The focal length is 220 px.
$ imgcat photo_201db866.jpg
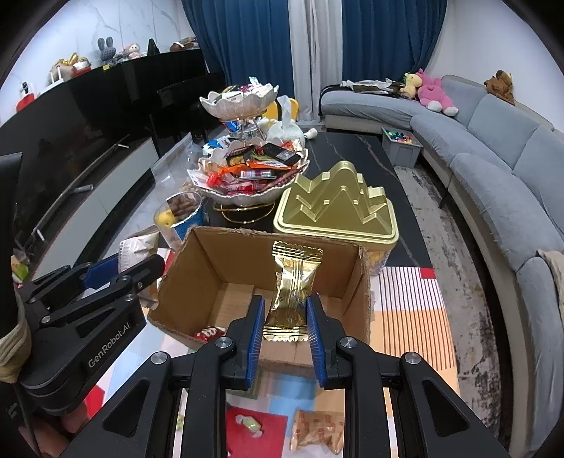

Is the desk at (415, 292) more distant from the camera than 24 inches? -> no
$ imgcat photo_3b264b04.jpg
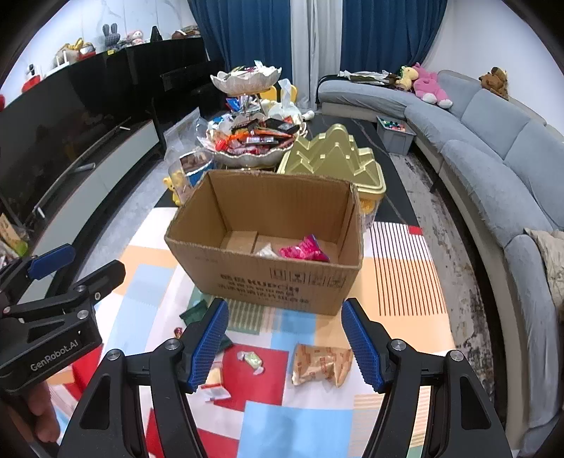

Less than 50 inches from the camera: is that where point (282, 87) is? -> yes
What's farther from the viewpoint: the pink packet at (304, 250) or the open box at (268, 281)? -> the pink packet
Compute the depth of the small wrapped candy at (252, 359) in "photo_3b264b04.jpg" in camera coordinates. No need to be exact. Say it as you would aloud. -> eleven inches
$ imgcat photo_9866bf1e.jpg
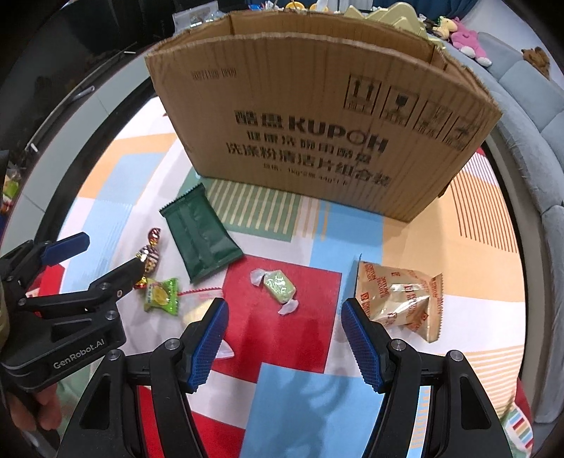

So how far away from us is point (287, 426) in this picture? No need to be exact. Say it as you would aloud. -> five inches
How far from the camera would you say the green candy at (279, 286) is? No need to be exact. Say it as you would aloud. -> seven inches
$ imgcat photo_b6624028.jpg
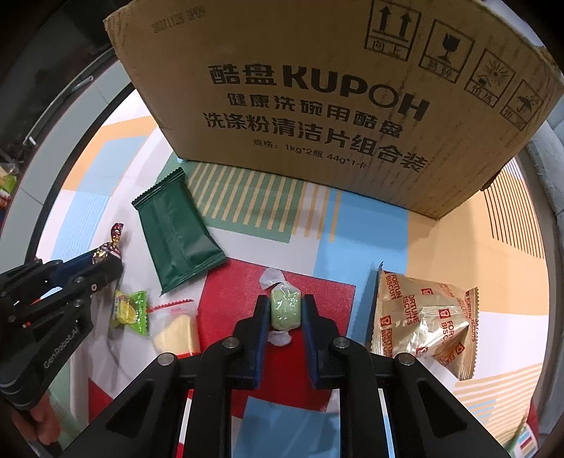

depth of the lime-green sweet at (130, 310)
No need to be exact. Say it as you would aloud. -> five inches
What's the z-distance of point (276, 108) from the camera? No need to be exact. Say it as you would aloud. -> four inches
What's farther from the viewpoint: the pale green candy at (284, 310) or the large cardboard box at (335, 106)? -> the pale green candy
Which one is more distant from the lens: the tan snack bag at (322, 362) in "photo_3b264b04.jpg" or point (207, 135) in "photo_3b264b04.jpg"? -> point (207, 135) in "photo_3b264b04.jpg"
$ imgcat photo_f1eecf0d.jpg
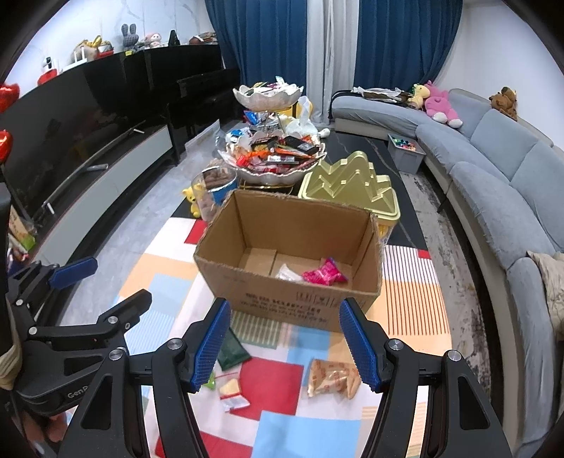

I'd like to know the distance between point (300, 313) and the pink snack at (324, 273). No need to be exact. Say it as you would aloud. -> four inches
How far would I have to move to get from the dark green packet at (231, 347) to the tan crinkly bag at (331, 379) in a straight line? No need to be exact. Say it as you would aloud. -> six inches
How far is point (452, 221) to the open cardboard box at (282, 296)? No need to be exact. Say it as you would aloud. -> fifty-five inches
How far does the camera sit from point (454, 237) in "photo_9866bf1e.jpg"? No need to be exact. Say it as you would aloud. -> seven inches
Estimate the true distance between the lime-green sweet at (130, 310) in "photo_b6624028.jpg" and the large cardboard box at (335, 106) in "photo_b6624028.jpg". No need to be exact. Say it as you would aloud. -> seven inches
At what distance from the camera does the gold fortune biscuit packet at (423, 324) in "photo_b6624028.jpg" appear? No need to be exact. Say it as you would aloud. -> four inches
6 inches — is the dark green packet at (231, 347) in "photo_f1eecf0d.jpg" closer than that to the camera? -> no
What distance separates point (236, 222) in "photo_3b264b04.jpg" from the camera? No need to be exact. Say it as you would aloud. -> sixteen inches
